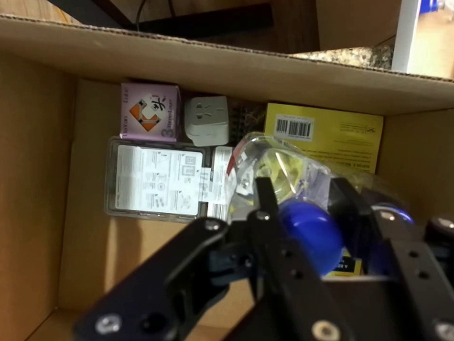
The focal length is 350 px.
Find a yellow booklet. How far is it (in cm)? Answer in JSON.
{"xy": [336, 136], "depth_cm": 41.5}
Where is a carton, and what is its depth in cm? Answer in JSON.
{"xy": [34, 251], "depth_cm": 39.2}
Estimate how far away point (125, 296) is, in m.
0.088
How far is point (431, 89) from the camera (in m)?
0.226
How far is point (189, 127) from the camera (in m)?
0.394
